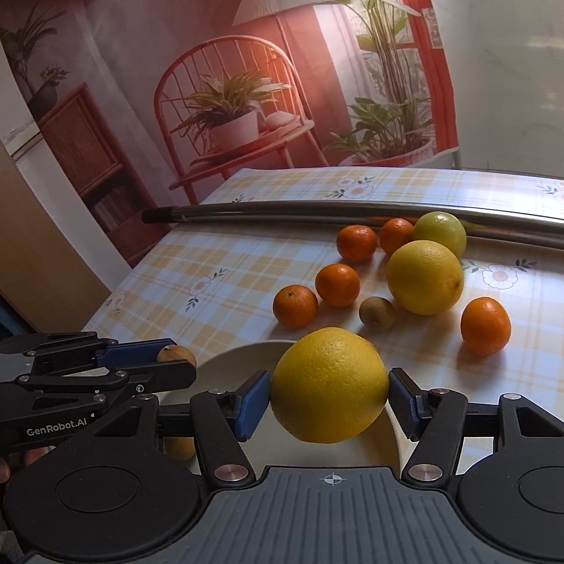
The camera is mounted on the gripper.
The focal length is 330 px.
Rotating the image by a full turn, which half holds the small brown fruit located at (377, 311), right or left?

right

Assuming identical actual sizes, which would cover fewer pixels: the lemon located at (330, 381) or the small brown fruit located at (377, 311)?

the small brown fruit

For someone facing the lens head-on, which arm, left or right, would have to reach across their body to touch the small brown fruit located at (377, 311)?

right

